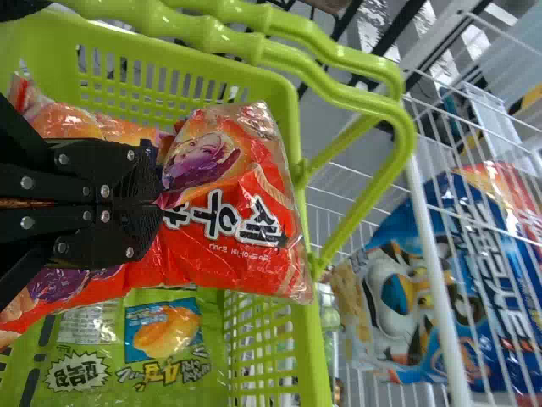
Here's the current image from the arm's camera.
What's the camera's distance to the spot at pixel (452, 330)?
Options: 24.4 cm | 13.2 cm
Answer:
24.4 cm
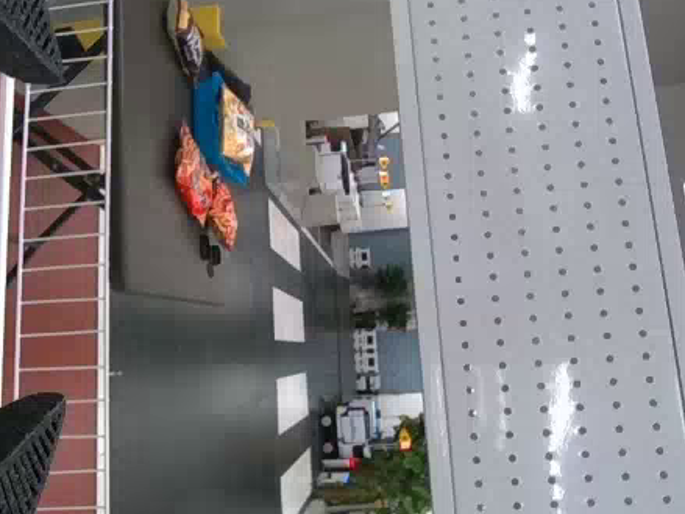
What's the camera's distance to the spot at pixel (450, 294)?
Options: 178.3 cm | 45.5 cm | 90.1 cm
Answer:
45.5 cm
